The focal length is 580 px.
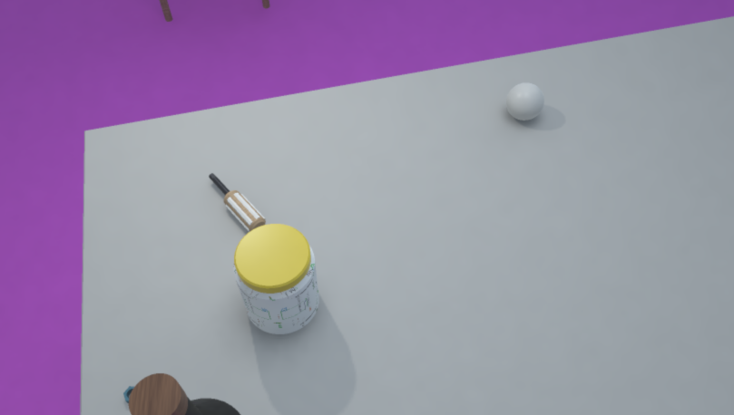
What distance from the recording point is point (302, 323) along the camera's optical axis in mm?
677

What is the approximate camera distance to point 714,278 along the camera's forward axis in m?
0.739

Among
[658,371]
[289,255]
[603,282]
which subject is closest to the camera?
[289,255]

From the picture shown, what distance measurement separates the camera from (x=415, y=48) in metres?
2.172

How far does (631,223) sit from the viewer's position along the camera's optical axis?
2.590ft

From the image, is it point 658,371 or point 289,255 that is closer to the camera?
point 289,255

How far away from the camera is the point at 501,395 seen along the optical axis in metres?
0.646

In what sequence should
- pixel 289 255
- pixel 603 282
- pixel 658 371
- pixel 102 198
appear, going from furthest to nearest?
pixel 102 198 > pixel 603 282 > pixel 658 371 > pixel 289 255

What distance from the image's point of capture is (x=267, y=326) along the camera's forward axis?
2.189ft

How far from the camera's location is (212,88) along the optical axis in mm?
2026

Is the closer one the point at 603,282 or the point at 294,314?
the point at 294,314

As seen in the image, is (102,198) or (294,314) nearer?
(294,314)

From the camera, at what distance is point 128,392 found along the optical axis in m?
0.638

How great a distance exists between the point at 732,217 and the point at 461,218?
37.6 centimetres

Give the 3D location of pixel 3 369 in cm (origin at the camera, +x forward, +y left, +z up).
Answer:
(141.9, 88.9, -39.6)

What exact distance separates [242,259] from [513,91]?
49.7 cm

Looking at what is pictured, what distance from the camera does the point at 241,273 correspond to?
606 millimetres

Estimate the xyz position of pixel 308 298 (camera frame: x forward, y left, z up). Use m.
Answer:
(0.648, 0.066, -0.102)

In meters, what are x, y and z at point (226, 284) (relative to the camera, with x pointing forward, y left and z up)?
(0.725, 0.176, -0.097)

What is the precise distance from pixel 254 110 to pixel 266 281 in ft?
1.288

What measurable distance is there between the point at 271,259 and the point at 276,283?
1.16 inches

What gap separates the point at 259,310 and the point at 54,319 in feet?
3.668

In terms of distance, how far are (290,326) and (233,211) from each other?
0.624 ft
